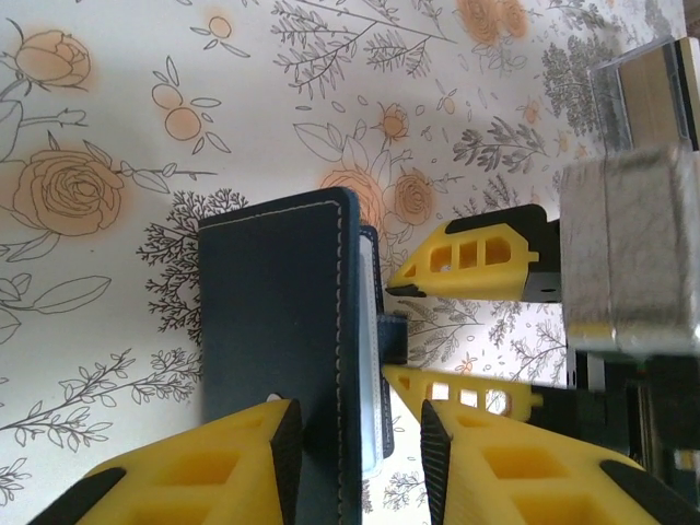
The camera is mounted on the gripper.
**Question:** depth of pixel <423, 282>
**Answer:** 7.0 in

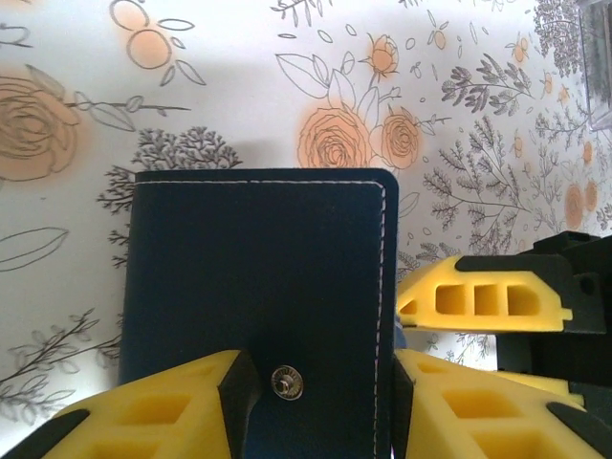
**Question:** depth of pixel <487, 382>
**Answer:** 2.8 in

